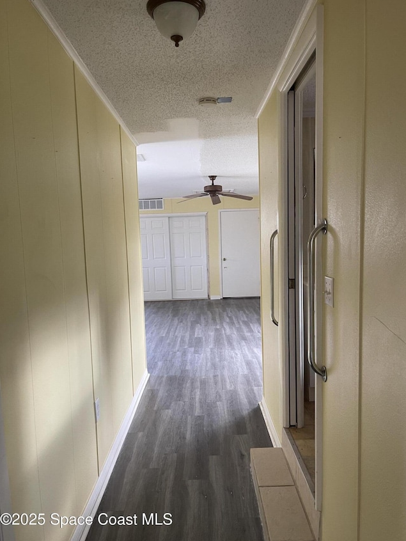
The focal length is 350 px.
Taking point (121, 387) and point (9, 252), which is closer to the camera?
point (9, 252)

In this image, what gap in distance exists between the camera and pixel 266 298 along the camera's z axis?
2.67 meters

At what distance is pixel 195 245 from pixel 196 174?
9.47 ft

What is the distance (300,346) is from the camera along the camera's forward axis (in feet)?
6.86

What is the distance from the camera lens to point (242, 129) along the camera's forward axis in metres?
2.98

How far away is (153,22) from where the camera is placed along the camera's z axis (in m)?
1.48

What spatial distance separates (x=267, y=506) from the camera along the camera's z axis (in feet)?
5.51

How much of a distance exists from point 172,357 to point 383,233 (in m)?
3.60

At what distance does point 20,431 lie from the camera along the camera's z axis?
1.13 m

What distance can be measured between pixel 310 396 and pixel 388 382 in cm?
186

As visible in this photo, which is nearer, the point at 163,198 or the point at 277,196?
the point at 277,196

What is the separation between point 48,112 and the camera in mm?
1411

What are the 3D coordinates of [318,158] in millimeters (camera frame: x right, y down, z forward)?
(446, -434, 1350)

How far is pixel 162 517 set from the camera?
178 centimetres

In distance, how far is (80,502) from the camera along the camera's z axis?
164cm

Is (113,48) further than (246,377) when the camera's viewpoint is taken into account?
No

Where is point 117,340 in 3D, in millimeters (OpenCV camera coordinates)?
(-600, 491, 2443)

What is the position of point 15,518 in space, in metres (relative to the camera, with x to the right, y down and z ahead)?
(-0.57, 0.76, 1.06)

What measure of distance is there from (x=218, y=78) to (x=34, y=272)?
1.54 metres

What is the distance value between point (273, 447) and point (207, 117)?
7.83 ft

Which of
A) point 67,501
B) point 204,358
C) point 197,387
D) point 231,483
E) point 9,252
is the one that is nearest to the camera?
point 9,252

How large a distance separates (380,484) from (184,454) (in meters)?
1.64

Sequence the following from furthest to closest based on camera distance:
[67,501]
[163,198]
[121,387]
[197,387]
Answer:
[163,198] > [197,387] > [121,387] > [67,501]
